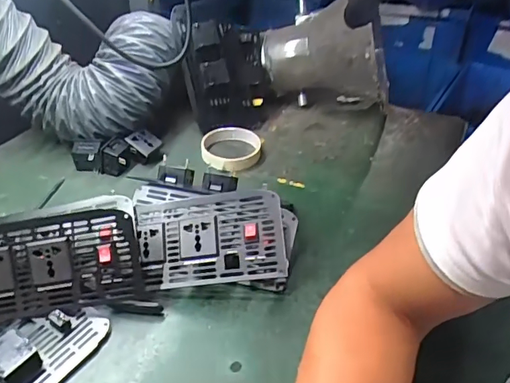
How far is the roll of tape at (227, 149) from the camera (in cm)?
69.4
